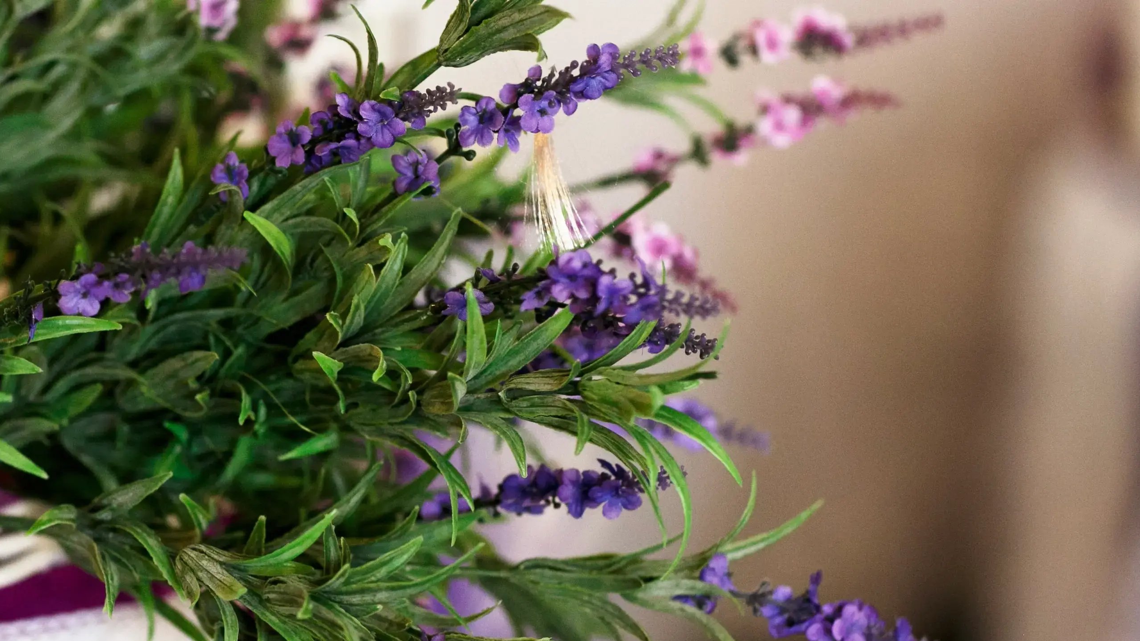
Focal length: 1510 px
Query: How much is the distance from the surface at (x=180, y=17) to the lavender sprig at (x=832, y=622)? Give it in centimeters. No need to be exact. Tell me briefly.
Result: approx 29cm
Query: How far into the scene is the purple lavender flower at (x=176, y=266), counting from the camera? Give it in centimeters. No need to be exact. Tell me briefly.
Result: Maybe 39cm.
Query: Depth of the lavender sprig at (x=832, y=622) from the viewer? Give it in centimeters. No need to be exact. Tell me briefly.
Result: 42cm.
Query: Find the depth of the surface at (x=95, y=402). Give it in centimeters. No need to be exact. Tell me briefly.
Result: Maybe 47cm.
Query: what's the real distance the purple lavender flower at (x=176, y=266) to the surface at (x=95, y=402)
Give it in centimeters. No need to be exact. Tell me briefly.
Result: Straight line: 9cm.
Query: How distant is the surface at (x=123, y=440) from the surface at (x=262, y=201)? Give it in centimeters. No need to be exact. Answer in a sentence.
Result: The distance is about 9cm.
